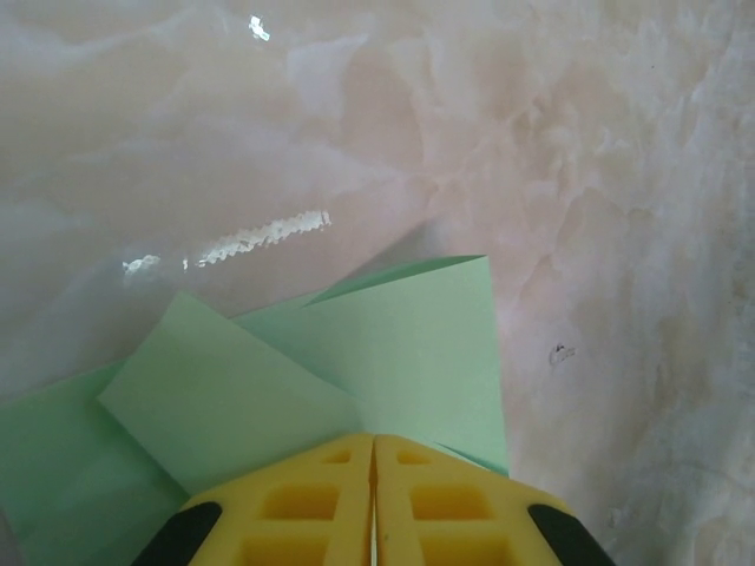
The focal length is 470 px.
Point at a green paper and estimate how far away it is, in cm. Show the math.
Location: (216, 403)
Opposite edges: (177, 481), (277, 352)
Size in the image = sqrt((277 - 177)^2 + (481 - 352)^2) = 163 px
True size ≈ 2.5 cm
Depth = focal length * true size / size in the image = 470 * 2.5 / 163 = 7.2 cm
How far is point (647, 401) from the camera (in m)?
0.178
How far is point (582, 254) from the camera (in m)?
0.147
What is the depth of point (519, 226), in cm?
12.7
